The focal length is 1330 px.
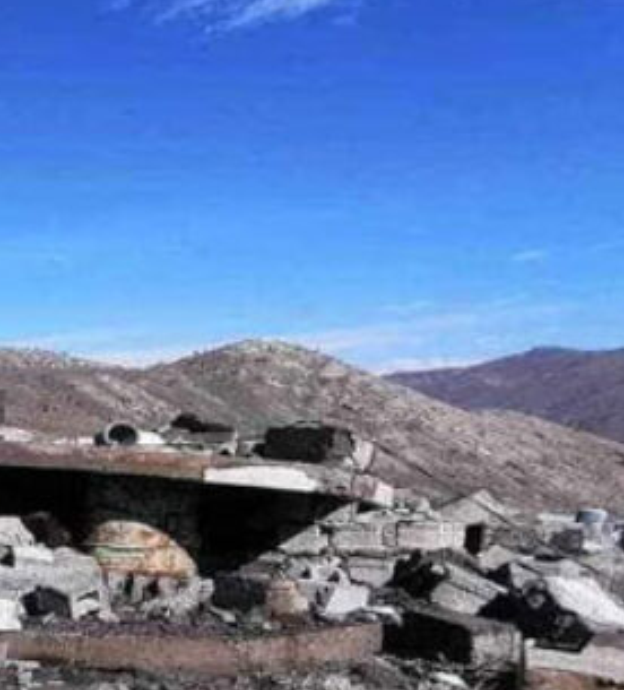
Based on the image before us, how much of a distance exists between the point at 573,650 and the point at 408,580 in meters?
3.18

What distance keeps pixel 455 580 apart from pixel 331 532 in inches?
67.5

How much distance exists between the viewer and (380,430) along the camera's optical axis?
29.2 metres

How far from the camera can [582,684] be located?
7.45 meters

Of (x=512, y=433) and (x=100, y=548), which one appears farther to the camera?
(x=512, y=433)

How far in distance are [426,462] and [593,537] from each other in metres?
12.5

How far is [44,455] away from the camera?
10.3 m

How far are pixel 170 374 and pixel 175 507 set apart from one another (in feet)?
69.6

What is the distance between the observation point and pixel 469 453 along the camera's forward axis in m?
28.7

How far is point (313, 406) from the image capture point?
30.7m

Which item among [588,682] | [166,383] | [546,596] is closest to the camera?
[588,682]

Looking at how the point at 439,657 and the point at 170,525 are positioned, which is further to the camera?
the point at 170,525

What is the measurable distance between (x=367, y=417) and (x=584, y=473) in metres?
5.00

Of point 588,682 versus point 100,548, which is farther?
point 100,548

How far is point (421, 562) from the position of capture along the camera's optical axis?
11.1m

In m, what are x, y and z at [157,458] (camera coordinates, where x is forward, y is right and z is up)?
(10.39, -1.21, -0.89)

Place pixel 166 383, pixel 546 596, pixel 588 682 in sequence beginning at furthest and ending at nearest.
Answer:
pixel 166 383, pixel 546 596, pixel 588 682

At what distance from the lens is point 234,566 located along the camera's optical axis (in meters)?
11.2

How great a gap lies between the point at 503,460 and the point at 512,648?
20.5 metres

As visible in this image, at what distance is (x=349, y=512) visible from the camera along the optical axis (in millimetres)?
11989

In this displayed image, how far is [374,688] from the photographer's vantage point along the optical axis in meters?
7.83

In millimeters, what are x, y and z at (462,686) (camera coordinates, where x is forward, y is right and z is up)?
(7902, 912, -2071)

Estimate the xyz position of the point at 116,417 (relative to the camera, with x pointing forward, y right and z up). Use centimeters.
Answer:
(2597, -382, -143)
